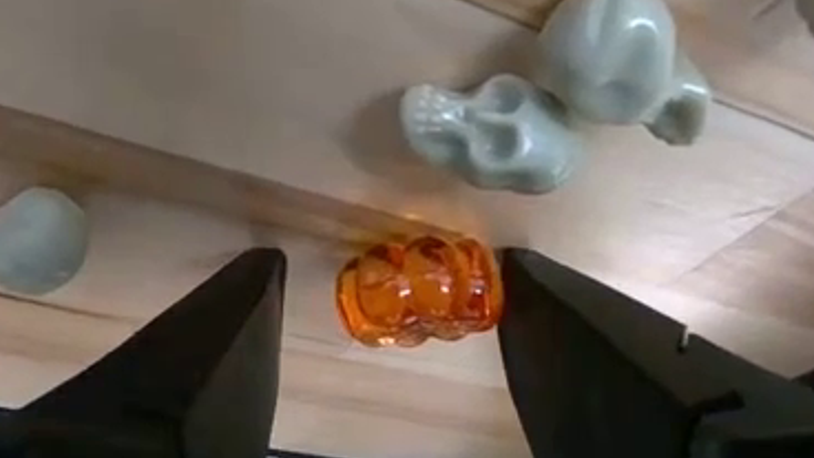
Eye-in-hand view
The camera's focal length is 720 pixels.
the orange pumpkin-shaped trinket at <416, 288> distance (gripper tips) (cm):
1.3
